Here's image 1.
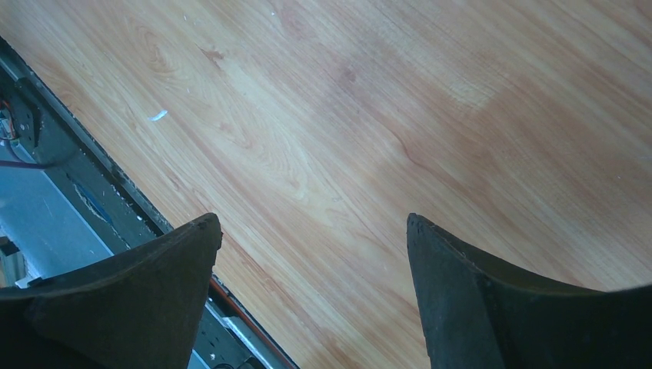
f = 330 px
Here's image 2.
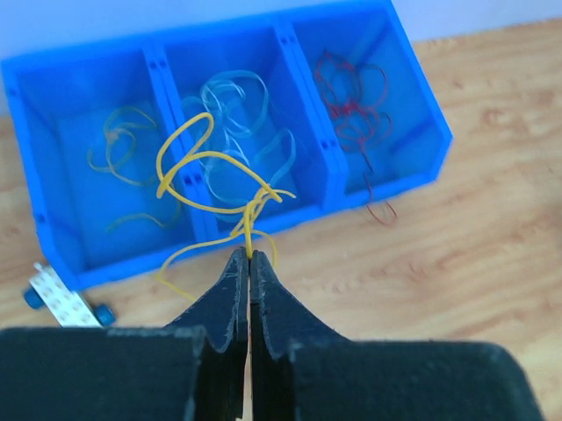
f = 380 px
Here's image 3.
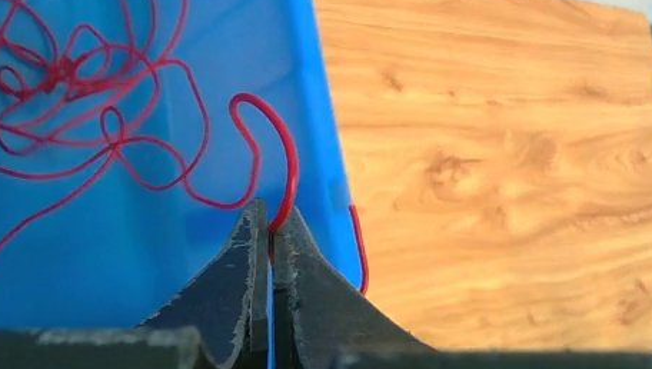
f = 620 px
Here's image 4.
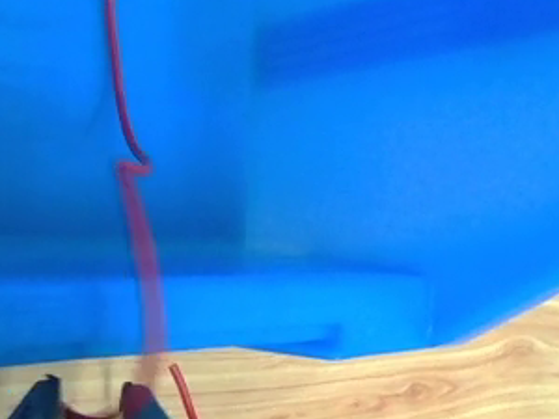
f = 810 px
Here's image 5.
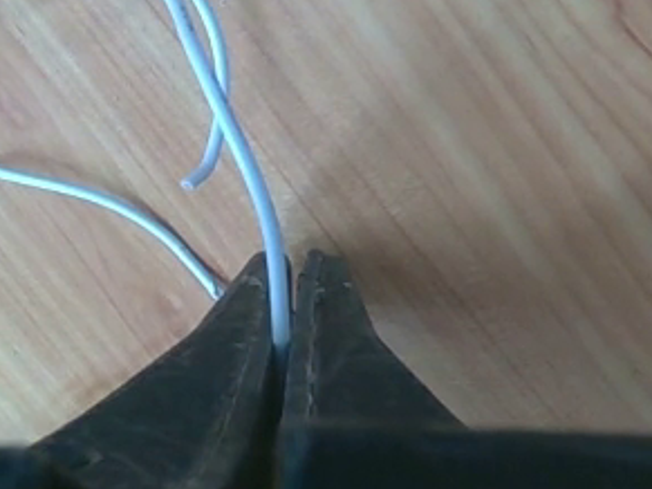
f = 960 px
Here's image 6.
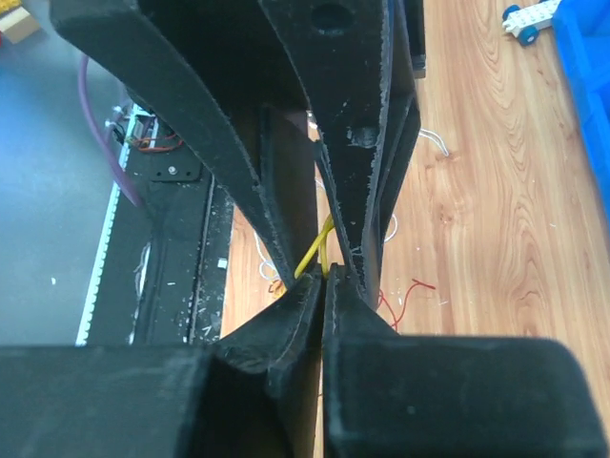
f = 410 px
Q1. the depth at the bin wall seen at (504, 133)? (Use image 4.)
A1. 16.5 cm.

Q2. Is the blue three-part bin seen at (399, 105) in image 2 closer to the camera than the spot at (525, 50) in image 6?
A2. Yes.

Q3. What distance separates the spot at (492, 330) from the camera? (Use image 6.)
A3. 45.4 cm.

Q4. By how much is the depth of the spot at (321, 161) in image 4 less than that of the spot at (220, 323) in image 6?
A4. 30.2 cm.

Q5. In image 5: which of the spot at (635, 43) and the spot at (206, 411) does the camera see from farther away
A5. The spot at (635, 43).

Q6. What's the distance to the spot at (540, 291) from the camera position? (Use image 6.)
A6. 46.3 cm.

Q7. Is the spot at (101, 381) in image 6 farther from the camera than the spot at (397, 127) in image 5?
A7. No.

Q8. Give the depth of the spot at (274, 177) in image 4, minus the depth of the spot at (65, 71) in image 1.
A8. -16.1 cm.

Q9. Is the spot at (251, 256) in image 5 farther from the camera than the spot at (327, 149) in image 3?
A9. No.

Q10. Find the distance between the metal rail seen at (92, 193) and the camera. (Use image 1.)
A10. 43.0 cm.

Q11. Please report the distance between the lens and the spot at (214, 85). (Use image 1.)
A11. 25.1 cm.

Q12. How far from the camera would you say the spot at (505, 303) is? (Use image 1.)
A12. 6.5 cm.

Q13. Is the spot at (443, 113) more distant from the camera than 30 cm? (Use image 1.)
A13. No.

